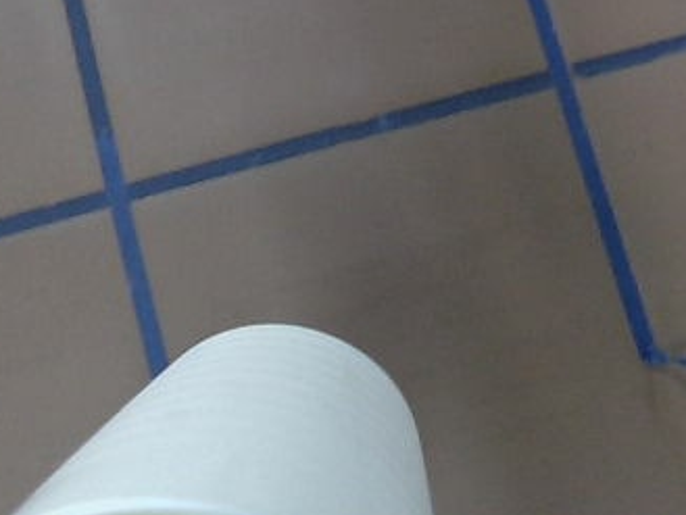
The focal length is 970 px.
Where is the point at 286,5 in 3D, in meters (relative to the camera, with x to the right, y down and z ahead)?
(-0.030, -0.134, 0.520)

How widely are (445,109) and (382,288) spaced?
0.334 feet

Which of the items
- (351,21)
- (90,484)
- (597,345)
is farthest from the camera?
(351,21)

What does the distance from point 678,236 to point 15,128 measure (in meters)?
0.347

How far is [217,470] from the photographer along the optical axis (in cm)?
13.0

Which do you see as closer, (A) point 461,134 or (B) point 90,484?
(B) point 90,484

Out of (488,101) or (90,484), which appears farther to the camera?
(488,101)

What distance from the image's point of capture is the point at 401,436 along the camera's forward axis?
17.3 cm

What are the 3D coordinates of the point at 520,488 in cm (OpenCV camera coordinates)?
(8.8, 11.4, 47.2)

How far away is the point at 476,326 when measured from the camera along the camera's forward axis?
0.488 meters

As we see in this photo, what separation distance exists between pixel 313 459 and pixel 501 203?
1.237 feet

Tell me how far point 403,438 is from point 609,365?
1.102 ft

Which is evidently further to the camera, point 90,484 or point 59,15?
point 59,15

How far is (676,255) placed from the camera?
497 millimetres

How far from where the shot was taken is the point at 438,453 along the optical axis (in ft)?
1.560

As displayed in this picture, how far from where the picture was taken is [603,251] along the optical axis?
497 millimetres

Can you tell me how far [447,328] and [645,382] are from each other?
10.4cm

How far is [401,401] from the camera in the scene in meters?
0.192

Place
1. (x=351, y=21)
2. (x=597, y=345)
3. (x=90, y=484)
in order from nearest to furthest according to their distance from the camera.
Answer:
(x=90, y=484)
(x=597, y=345)
(x=351, y=21)

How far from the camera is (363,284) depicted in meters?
0.491

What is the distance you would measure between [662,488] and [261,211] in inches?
9.63

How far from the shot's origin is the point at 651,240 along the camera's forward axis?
49.8 centimetres

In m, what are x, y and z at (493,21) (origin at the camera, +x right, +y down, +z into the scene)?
(0.081, -0.126, 0.521)
